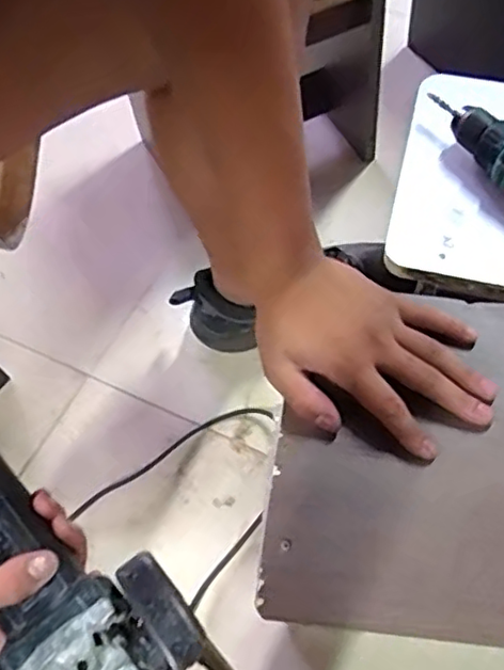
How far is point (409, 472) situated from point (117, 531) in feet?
1.348

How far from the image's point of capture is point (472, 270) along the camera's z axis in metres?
0.590

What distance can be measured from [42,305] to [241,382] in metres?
0.298

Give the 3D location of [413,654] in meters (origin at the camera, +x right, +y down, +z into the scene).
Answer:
(0.160, 0.316, 0.629)

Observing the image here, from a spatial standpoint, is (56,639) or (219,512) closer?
(56,639)

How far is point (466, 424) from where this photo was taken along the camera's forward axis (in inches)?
17.21

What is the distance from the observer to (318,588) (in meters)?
0.408

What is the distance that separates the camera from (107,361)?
861 millimetres

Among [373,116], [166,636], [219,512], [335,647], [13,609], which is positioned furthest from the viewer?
[373,116]

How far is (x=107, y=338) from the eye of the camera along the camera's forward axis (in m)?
0.875

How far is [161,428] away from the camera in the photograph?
81.6 centimetres

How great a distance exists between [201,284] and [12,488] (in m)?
0.365

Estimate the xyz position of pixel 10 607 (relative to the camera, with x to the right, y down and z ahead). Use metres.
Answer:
(-0.141, 0.161, 0.403)

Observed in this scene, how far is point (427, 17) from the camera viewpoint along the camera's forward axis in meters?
1.028

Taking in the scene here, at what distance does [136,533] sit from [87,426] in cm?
15.9

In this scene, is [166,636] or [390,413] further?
[390,413]

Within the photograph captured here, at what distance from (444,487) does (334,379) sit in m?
0.103

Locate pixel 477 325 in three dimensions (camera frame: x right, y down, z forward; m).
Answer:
(0.166, -0.006, 0.473)

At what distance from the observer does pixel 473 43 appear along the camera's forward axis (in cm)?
97.7

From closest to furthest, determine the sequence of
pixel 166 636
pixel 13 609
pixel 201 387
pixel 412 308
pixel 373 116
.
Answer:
pixel 166 636
pixel 13 609
pixel 412 308
pixel 201 387
pixel 373 116

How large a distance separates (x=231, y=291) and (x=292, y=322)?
34.3 cm

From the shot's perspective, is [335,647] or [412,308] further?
[335,647]

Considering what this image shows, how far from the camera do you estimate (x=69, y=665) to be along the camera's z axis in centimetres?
37.4
